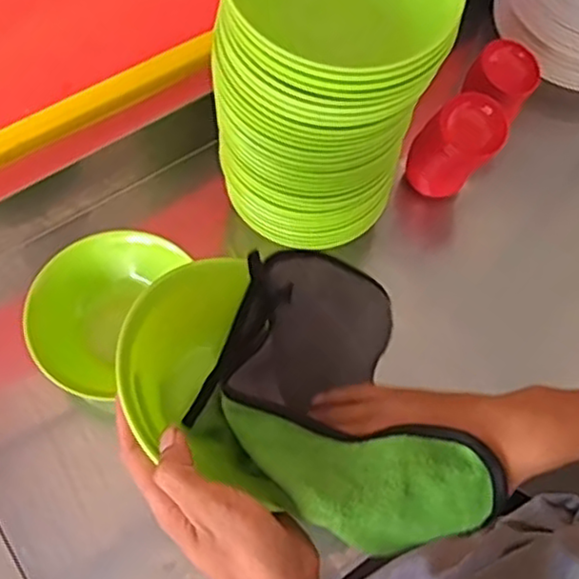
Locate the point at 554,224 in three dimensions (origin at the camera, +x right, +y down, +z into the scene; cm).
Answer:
(40.0, -9.8, 102.6)

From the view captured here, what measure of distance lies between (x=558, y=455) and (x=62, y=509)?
46.2 cm

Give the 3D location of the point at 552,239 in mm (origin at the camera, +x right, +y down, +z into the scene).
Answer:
(402, -76, 1039)

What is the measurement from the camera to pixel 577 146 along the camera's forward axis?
949 millimetres

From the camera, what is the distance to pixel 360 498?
372mm

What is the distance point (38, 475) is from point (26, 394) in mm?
84

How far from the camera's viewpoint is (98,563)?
2.051ft

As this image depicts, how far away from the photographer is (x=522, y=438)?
0.38m

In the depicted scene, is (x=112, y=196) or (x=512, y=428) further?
(x=112, y=196)

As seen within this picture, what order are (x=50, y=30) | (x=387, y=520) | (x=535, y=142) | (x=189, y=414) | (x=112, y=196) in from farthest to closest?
1. (x=535, y=142)
2. (x=112, y=196)
3. (x=50, y=30)
4. (x=189, y=414)
5. (x=387, y=520)

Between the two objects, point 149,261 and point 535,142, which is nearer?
point 149,261

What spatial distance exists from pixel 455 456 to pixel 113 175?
0.55 meters

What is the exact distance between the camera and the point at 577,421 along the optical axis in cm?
38.0

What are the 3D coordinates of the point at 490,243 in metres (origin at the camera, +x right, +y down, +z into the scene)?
(0.323, -0.074, 1.092)

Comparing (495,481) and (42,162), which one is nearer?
(495,481)

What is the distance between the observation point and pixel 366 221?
2.232 feet

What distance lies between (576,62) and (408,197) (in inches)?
10.21

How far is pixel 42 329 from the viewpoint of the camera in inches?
25.33

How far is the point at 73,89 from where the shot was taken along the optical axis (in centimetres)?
67.2

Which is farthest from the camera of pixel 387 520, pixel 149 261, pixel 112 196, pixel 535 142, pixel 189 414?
pixel 535 142

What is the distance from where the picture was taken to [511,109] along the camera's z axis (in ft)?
2.51

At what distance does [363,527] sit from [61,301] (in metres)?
0.41

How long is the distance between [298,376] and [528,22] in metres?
0.59
